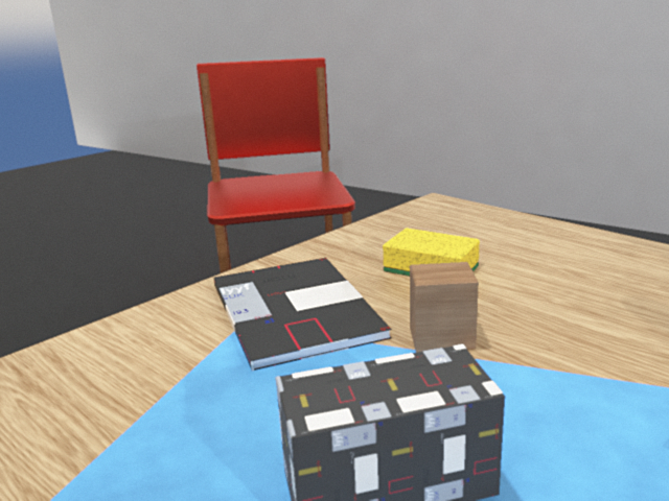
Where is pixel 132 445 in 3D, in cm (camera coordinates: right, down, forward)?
(-14.6, 14.2, 47.8)

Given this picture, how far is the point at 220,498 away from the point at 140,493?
5.4cm

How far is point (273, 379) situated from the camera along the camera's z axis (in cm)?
54.7

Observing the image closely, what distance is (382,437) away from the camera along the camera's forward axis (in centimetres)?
36.7

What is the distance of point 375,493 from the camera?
0.381 metres

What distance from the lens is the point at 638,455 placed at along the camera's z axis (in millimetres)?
430

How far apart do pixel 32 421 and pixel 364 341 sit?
27.6 centimetres

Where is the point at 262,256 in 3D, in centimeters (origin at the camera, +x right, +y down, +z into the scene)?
(-30.8, 2.5, 280.8)

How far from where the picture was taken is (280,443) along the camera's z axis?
18.45 inches

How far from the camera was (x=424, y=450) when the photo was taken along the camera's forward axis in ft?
1.239

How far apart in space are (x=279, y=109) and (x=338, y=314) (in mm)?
1665

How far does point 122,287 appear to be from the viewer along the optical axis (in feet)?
8.451

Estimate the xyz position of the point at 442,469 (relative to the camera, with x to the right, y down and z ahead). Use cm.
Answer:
(6.6, 13.3, 38.6)

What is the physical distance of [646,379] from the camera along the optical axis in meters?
0.514

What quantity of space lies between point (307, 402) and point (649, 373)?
312 millimetres

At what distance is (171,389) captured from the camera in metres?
0.541
